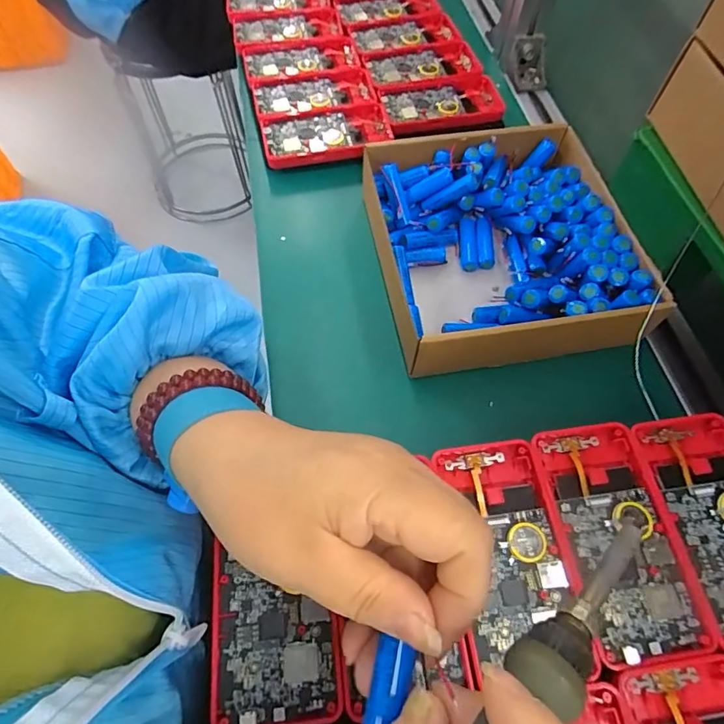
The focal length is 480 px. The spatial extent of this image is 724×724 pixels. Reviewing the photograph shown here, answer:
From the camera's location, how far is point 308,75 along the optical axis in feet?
1.656

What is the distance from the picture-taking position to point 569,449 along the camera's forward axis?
29.6 cm

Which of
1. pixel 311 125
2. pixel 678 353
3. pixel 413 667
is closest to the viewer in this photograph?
pixel 413 667

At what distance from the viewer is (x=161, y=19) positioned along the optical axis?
0.971 m

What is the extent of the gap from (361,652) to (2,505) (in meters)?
0.132

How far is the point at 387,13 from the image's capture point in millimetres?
572

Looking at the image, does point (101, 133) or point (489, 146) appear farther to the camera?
point (101, 133)

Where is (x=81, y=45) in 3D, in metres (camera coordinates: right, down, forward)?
(-0.944, -1.067, 1.609)

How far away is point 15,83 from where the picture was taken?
171.4cm

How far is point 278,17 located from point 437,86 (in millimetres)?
214

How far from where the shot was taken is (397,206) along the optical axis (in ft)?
1.307

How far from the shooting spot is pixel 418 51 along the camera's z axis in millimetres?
531

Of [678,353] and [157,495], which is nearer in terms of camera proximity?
[157,495]

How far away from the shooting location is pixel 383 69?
51.9 cm

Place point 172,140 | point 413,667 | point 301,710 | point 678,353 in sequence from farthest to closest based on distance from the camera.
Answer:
point 172,140, point 678,353, point 301,710, point 413,667

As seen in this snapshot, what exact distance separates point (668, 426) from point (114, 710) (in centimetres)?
32.3

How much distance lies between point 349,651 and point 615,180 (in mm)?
387

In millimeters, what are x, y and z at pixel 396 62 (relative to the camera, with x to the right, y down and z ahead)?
(38, -327, 522)

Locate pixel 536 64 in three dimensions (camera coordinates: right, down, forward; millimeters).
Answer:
(196, -334, 537)

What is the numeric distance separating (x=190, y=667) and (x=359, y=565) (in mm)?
157

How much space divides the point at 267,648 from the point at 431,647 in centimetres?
12.5

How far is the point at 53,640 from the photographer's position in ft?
0.585

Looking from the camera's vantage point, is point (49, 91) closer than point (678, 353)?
No
